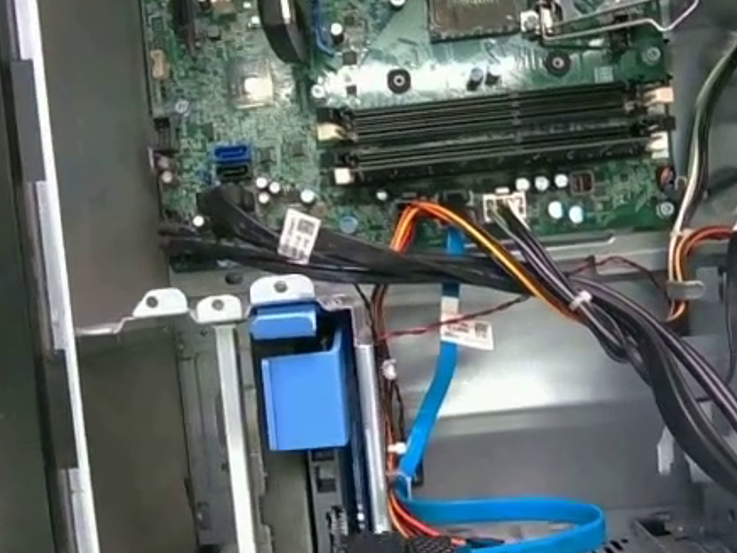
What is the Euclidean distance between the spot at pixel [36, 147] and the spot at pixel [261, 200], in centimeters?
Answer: about 14.4 cm
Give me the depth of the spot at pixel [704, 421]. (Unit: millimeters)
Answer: about 219 mm
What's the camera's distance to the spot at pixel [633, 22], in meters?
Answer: about 0.311 m
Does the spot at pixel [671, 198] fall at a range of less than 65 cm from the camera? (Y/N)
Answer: Y
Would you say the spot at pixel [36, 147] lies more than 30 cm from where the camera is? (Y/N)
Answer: N
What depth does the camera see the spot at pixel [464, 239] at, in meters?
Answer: about 0.286 m
